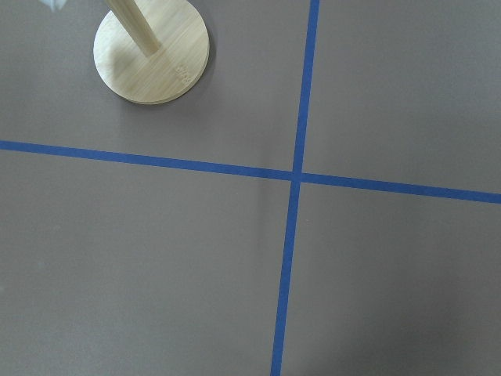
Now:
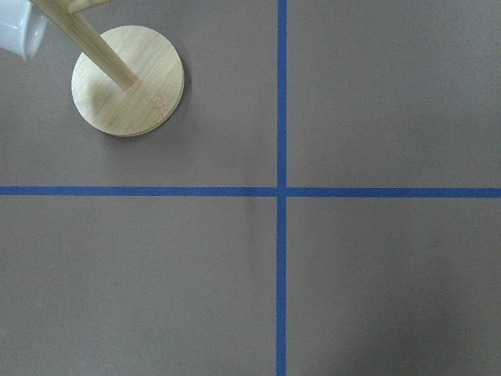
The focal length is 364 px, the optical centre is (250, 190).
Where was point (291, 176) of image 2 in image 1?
[307, 162]
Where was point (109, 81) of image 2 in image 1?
[132, 46]
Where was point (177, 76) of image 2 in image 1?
[202, 48]
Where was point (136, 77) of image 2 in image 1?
[160, 45]
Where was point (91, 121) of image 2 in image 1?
[111, 85]
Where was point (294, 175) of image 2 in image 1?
[310, 161]
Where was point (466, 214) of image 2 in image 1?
[479, 218]
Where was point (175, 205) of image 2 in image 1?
[187, 179]
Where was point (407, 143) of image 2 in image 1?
[428, 141]
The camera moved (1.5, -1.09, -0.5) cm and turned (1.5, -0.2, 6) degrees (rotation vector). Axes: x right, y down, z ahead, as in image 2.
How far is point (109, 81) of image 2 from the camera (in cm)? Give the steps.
Same point in image 1: (132, 46)
Lens distortion: small
Without the rotation = (132, 46) rotated by (-1.5, 0.2, -6) degrees = (121, 70)
Parallax in x = 121 - 109 = 12 px
Pixels from centre = 121 - 250 = -129 px
Depth = (focal length · move right - pixels from centre · move ahead) / parallax = (364 · 1.5 - (-129) · (-0.5)) / 12 = (546 - 64.5) / 12 = 481.5 / 12 = 40.1 cm
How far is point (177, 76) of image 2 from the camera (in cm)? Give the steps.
Same point in image 1: (202, 48)
Lens distortion: small
Without the rotation = (202, 48) rotated by (-1.5, 0.2, -6) degrees = (190, 65)
Parallax in x = 190 - 177 = 13 px
Pixels from centre = 190 - 250 = -60 px
Depth = (focal length · move right - pixels from centre · move ahead) / parallax = (364 · 1.5 - (-60) · (-0.5)) / 13 = (546 - 30) / 13 = 516 / 13 = 39.7 cm
